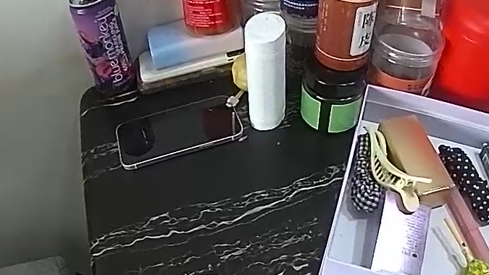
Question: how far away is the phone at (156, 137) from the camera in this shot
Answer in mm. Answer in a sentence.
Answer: Looking through the camera, the phone at (156, 137) is about 506 millimeters away.

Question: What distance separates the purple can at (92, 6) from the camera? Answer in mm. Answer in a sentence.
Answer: Relative to the camera, the purple can at (92, 6) sits at a depth of 447 millimeters.

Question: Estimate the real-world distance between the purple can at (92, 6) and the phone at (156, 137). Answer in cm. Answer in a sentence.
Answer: The phone at (156, 137) lies at a distance from the purple can at (92, 6) of about 17.1 centimeters.

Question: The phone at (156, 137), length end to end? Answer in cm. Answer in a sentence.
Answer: Measured along its longest side, the phone at (156, 137) is about 14.5 centimeters.

